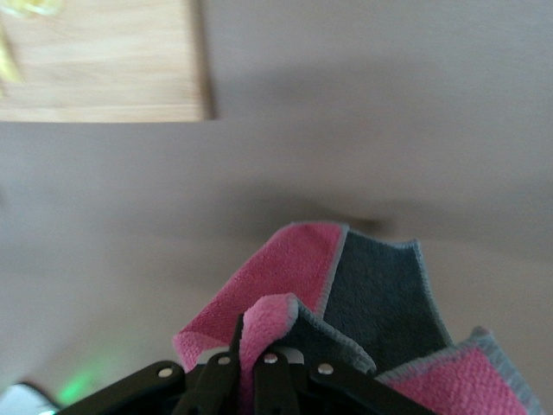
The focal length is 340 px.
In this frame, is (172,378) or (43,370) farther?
(43,370)

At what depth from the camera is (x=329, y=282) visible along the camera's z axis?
204 mm

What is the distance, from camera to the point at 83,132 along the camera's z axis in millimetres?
417

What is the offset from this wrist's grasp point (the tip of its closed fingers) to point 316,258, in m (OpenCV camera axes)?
(0.036, -0.026, 0.062)

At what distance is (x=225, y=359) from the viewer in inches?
4.60

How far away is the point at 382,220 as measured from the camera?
1.079 feet

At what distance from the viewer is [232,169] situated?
14.36 inches

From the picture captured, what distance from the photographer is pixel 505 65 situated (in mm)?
248

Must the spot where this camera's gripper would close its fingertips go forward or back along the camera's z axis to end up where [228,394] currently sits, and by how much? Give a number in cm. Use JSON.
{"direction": "back", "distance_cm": 6.9}

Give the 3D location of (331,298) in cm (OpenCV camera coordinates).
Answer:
(3.7, 6.3, 23.4)

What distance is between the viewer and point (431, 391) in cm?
12.9

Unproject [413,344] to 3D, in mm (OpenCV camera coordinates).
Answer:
(91, 91, 223)

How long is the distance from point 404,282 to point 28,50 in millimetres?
466

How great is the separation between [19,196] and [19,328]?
0.347m

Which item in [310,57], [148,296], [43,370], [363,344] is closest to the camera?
[363,344]

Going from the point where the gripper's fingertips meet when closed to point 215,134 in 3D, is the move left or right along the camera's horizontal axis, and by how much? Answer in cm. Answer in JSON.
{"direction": "left", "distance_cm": 5.6}

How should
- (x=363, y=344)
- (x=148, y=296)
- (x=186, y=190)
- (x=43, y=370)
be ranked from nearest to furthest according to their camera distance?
1. (x=363, y=344)
2. (x=186, y=190)
3. (x=148, y=296)
4. (x=43, y=370)

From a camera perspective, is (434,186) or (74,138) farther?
(74,138)

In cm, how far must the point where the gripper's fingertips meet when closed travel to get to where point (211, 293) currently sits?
30.5

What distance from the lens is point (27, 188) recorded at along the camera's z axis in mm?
499

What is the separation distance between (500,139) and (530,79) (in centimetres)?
4.6

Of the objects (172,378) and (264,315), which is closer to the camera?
(172,378)

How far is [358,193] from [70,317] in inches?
22.64

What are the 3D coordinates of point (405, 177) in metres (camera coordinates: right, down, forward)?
(0.116, -0.029, 0.305)

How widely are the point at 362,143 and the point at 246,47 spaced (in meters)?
0.139

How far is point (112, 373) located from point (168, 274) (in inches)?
12.68

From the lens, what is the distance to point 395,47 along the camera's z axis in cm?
26.7
